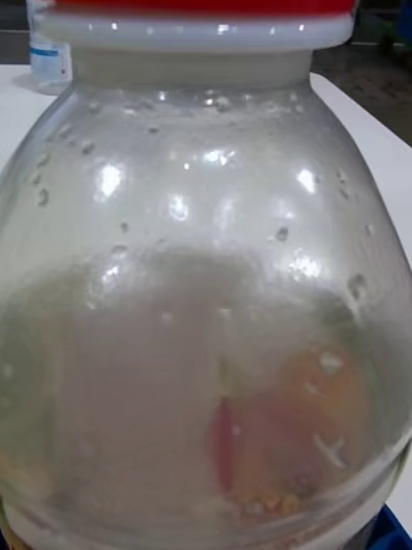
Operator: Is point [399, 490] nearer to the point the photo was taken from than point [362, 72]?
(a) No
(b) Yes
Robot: b
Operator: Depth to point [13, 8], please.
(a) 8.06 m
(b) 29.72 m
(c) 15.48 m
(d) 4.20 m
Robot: d
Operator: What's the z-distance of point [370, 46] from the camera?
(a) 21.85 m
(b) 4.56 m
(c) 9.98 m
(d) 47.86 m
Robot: b
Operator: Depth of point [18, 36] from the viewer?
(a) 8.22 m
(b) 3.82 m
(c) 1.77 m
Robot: b
